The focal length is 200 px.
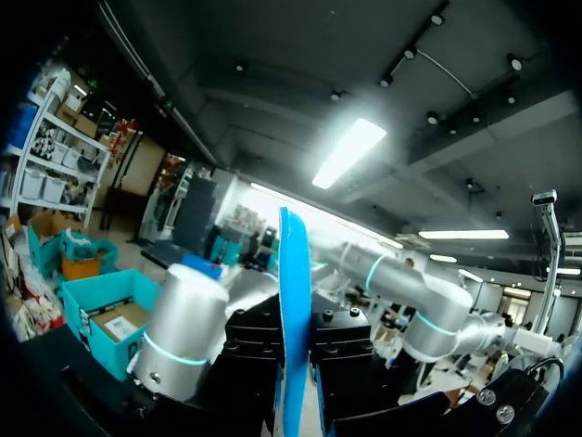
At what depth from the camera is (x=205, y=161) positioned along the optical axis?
5305 millimetres

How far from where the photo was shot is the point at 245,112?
3249mm

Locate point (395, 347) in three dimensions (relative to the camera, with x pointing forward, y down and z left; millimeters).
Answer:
(2005, 1783, -1436)

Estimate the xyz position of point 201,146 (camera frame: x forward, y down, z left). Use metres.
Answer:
(4.440, -1.864, 2.303)

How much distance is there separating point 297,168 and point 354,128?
328.7 centimetres

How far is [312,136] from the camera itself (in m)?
3.263

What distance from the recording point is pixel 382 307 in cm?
180.3

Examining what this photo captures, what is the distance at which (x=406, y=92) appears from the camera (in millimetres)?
1533

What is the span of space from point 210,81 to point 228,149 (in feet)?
8.071

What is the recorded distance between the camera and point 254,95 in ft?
8.652

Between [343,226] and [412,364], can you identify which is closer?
[412,364]

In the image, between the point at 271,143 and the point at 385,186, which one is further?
the point at 271,143

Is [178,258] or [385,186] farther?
[385,186]

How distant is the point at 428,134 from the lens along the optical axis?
6.244 feet

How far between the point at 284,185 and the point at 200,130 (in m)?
2.704

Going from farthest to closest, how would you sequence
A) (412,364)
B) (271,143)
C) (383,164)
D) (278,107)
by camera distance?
1. (271,143)
2. (383,164)
3. (278,107)
4. (412,364)

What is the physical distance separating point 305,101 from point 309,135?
2.797ft

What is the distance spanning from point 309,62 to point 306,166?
286.7cm

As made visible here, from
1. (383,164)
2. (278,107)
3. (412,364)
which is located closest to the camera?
(412,364)

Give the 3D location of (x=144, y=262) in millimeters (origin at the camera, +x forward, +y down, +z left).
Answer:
(1373, 379, 1328)

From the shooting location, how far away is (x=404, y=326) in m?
1.728

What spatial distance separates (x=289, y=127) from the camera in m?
3.250

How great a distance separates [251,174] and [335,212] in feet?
8.573
